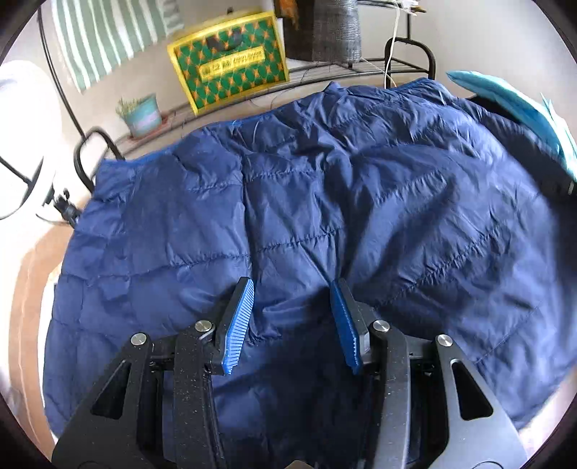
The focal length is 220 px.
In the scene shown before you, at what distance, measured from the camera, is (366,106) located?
196mm

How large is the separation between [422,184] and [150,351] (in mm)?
179

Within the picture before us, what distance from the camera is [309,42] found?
0.498 m

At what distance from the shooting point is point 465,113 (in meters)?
0.183

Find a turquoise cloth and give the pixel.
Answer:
(523, 105)

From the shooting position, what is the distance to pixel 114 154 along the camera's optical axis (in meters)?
0.674

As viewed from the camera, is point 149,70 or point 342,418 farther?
point 149,70

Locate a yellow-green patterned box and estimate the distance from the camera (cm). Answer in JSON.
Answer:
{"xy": [227, 61], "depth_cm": 49.0}

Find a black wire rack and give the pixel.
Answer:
(325,72)

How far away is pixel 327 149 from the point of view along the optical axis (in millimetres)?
176

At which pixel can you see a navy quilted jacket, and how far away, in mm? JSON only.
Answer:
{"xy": [361, 202], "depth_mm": 138}

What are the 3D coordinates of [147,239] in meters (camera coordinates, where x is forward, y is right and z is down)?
(0.164, -0.121, 0.008)

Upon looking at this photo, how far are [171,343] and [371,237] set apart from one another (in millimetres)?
115

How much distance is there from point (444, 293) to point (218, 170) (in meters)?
0.194

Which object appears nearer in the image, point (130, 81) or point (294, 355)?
point (294, 355)

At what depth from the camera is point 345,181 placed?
15.1cm

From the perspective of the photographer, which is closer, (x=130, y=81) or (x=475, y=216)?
(x=475, y=216)

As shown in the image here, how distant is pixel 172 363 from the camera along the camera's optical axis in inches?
2.44

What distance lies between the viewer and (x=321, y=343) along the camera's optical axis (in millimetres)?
104

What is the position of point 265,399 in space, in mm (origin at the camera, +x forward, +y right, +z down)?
(89, -12, 86)

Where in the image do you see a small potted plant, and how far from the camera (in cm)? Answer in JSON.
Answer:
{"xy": [142, 112], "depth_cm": 52.5}

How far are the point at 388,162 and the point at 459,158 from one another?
0.074 metres
